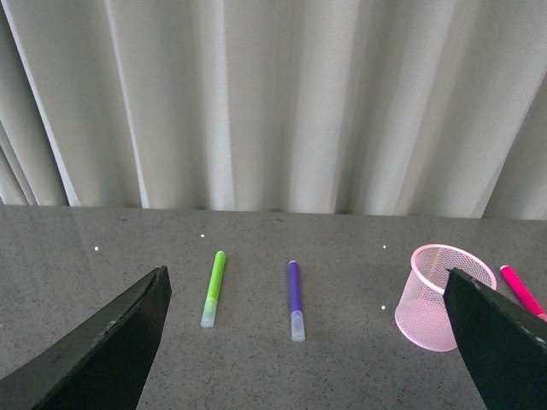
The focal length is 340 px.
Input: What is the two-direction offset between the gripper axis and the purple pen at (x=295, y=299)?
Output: 2.1 cm to the right, then 26.2 cm down
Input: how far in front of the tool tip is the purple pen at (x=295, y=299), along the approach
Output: 25.7 cm
